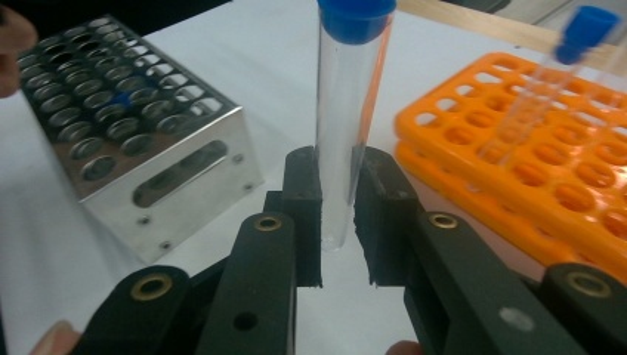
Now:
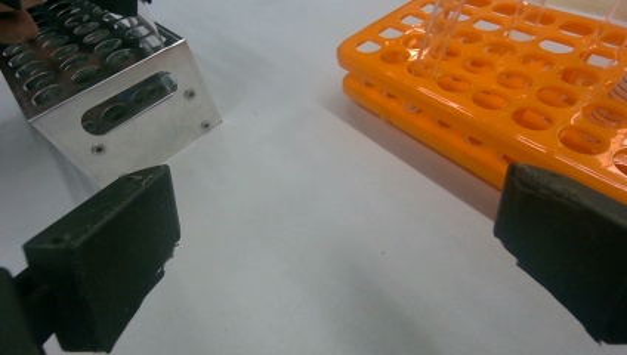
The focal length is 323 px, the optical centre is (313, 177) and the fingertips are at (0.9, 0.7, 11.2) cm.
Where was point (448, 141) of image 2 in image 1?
[516, 230]
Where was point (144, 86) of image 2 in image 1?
[194, 152]
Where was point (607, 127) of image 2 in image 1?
out of view
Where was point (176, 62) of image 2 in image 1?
[230, 130]
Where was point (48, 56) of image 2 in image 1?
[92, 117]
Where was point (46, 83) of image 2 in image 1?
[95, 153]
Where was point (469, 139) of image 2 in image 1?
[538, 230]
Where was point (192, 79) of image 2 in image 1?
[243, 144]
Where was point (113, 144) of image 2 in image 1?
[158, 214]
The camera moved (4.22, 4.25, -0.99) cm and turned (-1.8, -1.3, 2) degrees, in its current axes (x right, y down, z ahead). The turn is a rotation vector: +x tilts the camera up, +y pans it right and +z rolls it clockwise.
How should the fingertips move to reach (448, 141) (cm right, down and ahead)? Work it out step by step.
Match in image 1: (516, 230)
Lens distortion: small
Without the rotation = (516, 230) rotated by (1.8, 1.3, -2) degrees = (527, 213)
Parallax in x = 527 - 448 = 79 px
Pixels from centre = 527 - 313 = 214 px
Depth = (focal length * move right - pixels from centre * move ahead) / parallax = (323 * 4.22 - 214 * (-0.99)) / 79 = (1363.06 - (-211.86)) / 79 = 1574.92 / 79 = 19.9 cm
Right of the camera = (x - centre x) * depth / focal length = (448 - 313) * 19.9 / 323 = 8.3 cm
Down from the camera = (y - centre y) * depth / focal length = (141 - 177) * 19.9 / 323 = -2.2 cm
From the fingertips = (right, down, depth) - fingertips = (8.3, -2.2, 19.9) - (0.9, 0.7, 11.2) = (7.4, -2.9, 8.7) cm
Between the fingers? no
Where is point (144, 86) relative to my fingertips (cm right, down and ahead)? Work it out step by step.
Match in image 1: (194, 152)
Lens distortion: small
Without the rotation = (194, 152) rotated by (1.8, 1.3, -2) degrees = (201, 146)
Parallax in y = 146 - 86 = 60 px
Pixels from centre = 146 - 177 = -31 px
Depth = (focal length * move down - pixels from centre * move ahead) / parallax = (323 * 4.25 - (-31) * (-0.99)) / 60 = (1372.75 - 30.69) / 60 = 1342.06 / 60 = 22.4 cm
Right of the camera = (x - centre x) * depth / focal length = (144 - 313) * 22.4 / 323 = -11.7 cm
Down from the camera = (y - centre y) * depth / focal length = (86 - 177) * 22.4 / 323 = -6.3 cm
From the fingertips = (right, down, depth) - fingertips = (-11.7, -6.3, 22.4) - (0.9, 0.7, 11.2) = (-12.6, -7.0, 11.2) cm
Between the fingers? no
